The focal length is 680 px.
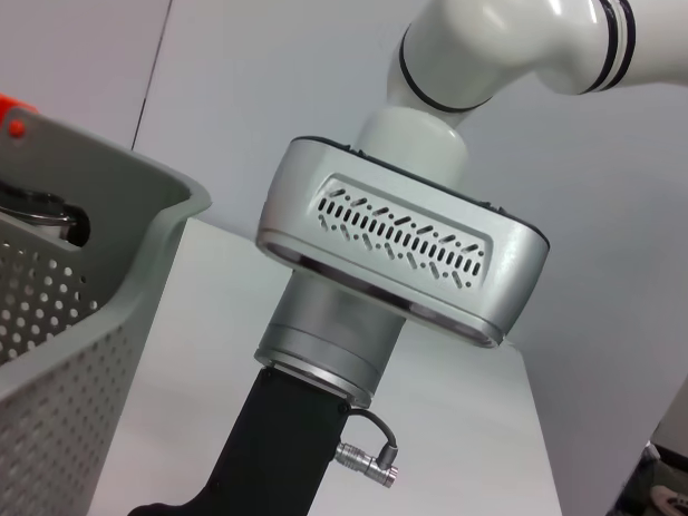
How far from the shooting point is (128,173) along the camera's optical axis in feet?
1.141

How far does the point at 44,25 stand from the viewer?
0.805 m

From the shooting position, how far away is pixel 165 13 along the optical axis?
793 millimetres

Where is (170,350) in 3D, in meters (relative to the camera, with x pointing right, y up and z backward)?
(-0.143, -0.076, -0.559)

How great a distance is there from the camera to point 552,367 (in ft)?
2.906

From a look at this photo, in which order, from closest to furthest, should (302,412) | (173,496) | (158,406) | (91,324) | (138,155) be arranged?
(91,324)
(302,412)
(138,155)
(173,496)
(158,406)

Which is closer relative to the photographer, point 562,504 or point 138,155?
point 138,155

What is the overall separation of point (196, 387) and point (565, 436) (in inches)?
22.99

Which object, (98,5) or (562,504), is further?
(562,504)

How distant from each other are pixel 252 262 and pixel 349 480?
0.385m

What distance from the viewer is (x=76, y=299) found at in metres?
0.369

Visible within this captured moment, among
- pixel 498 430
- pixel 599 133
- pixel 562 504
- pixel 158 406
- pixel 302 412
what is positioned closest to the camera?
pixel 302 412

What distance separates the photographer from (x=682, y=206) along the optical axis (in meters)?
0.810

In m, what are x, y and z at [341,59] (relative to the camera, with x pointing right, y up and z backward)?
(-0.003, 0.232, -0.796)

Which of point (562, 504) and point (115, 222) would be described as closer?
point (115, 222)

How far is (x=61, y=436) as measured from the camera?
10.52 inches

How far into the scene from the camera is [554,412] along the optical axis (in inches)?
35.66

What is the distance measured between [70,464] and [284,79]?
23.70 inches

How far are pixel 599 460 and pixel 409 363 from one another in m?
0.385

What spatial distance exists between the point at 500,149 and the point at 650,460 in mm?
1937

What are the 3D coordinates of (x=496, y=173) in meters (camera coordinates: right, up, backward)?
(0.182, 0.101, -0.815)

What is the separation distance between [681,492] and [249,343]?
2.245m

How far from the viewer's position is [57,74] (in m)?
0.823
